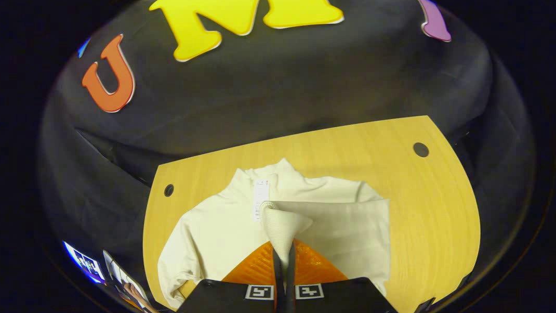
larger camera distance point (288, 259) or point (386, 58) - point (386, 58)
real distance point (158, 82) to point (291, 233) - 19.6 inches
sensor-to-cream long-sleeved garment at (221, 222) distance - 15.5 inches
